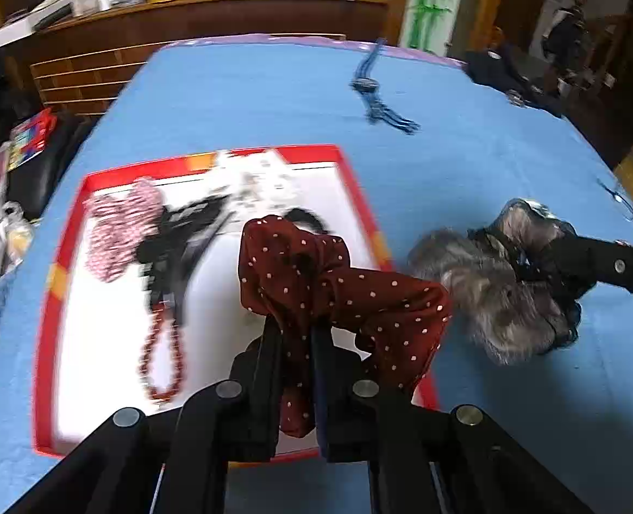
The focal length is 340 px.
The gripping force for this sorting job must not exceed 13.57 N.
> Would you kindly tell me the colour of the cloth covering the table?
Light blue
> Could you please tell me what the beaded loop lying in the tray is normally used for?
Wearing as jewellery
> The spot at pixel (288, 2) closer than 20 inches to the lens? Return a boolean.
False
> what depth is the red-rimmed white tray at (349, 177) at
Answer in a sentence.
From where the picture was taken, the red-rimmed white tray at (349, 177) is about 12 inches away.
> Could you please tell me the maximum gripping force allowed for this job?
13.57 N
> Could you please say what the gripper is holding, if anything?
The gripper is holding a dark red fabric hair accessory with white polka dots.
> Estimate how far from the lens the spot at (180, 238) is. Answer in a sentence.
The spot at (180, 238) sits 9 inches from the camera.
